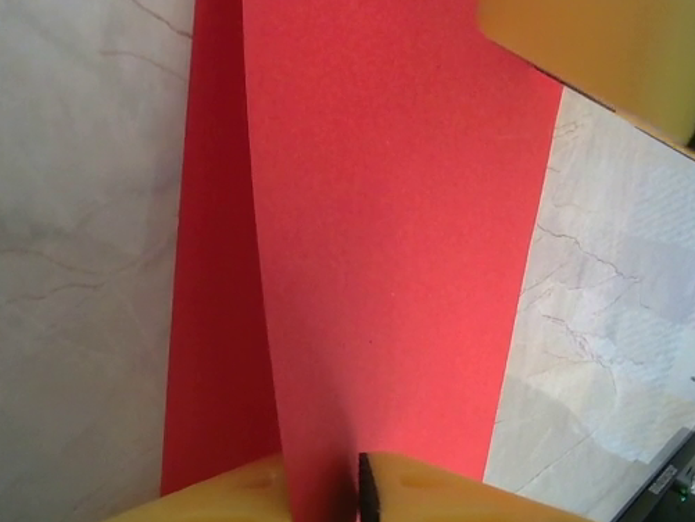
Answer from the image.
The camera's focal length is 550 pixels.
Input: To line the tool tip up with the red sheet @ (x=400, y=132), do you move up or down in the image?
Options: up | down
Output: up
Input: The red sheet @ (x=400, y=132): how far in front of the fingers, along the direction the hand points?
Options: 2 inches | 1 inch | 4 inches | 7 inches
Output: 1 inch
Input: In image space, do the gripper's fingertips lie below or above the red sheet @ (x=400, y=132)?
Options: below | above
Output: below
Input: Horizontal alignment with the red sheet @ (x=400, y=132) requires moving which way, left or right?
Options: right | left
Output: right
